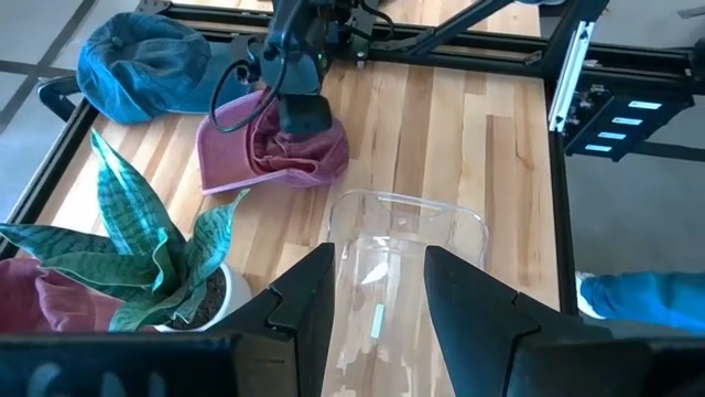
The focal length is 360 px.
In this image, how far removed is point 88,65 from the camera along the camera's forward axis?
53.0cm

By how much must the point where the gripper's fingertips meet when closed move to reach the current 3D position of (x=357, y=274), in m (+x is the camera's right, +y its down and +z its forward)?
(-0.007, 0.075, 0.356)

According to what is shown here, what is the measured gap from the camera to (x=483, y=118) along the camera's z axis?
56.8cm

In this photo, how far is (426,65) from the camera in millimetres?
617

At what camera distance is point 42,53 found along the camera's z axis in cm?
189.7

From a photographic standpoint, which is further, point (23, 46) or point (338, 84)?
point (23, 46)

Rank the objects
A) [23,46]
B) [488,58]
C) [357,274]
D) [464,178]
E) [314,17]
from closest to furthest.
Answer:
1. [314,17]
2. [357,274]
3. [464,178]
4. [488,58]
5. [23,46]

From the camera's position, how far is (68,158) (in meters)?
0.551

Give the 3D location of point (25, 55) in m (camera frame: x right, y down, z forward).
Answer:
(-1.756, -0.779, 1.891)

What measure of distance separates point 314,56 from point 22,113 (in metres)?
2.102

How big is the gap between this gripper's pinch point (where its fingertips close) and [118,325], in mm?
269

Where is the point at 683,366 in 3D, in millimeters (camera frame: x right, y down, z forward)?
(34, 17, 37)

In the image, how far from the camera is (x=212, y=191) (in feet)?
1.635

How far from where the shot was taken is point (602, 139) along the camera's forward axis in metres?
0.689

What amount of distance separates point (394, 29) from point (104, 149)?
1.681 ft

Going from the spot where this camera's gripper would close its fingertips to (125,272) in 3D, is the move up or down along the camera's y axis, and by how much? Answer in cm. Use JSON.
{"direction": "down", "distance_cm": 4.1}

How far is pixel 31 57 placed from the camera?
1.886m

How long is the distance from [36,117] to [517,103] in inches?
83.91

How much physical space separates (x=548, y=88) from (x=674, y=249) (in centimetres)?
123.3

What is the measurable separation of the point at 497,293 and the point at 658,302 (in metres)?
1.150

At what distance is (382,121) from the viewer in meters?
0.569

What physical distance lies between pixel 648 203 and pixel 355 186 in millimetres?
1496

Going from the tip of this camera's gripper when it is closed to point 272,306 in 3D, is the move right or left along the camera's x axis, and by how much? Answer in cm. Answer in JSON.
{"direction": "left", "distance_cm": 2.6}

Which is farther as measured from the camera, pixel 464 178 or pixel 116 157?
pixel 464 178

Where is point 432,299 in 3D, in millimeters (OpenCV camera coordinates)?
(21, 27, 99)

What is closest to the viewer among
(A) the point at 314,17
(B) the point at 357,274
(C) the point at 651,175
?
(A) the point at 314,17

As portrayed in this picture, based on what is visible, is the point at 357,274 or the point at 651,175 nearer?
the point at 357,274
